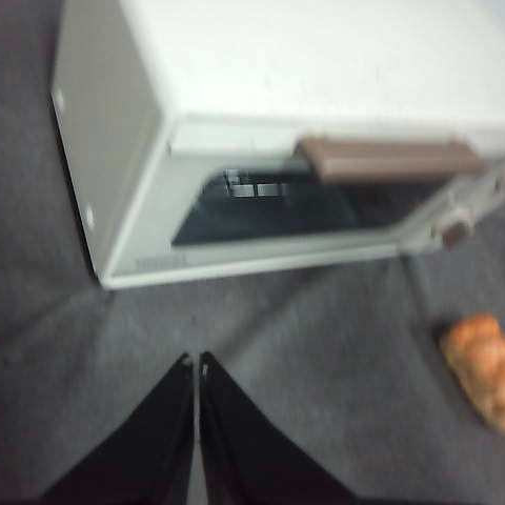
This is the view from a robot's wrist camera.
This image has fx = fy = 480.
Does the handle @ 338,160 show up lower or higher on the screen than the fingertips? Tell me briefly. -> The handle @ 338,160 is higher in the image.
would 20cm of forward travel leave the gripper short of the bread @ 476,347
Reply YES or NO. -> YES
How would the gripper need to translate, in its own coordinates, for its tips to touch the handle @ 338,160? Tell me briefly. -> The move is 7.5cm to the right, 2.9cm up and 14.0cm forward.
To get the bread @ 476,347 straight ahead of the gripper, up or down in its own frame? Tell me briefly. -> You'd move down.
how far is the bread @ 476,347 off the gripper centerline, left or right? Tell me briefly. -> That's 26.0cm to the right.
